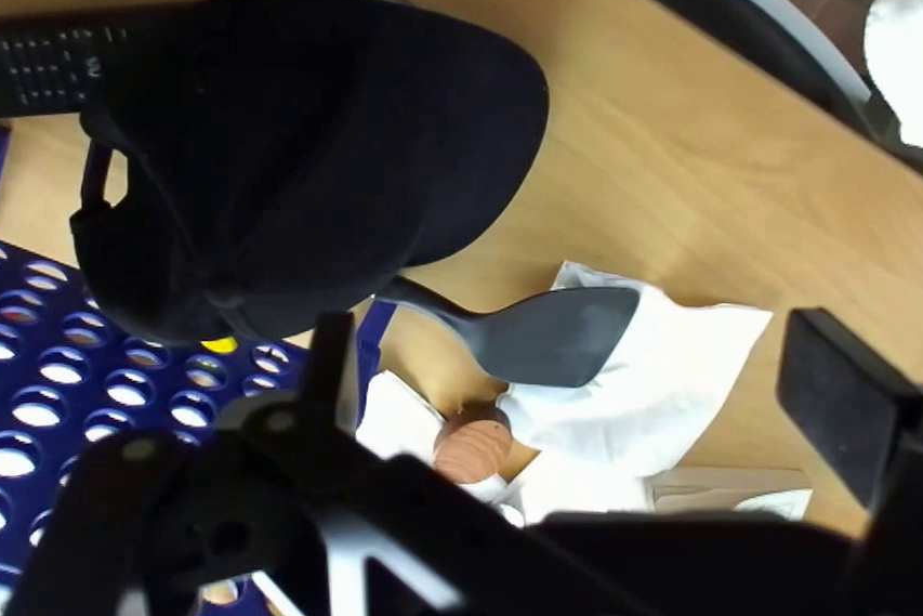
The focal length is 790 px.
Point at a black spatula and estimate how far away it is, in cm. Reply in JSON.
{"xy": [559, 338], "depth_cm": 54.3}
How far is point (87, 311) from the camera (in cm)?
45.0
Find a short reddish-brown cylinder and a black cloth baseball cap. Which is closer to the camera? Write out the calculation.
Short reddish-brown cylinder: pixel (473, 448), depth ≈ 58.2 cm
Black cloth baseball cap: pixel (289, 138), depth ≈ 34.2 cm
Compare the depths: 34.2 < 58.2
Answer: black cloth baseball cap
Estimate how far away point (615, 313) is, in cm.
54.7
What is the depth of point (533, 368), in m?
0.552
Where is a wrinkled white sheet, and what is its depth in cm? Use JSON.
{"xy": [685, 355], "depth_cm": 56.9}
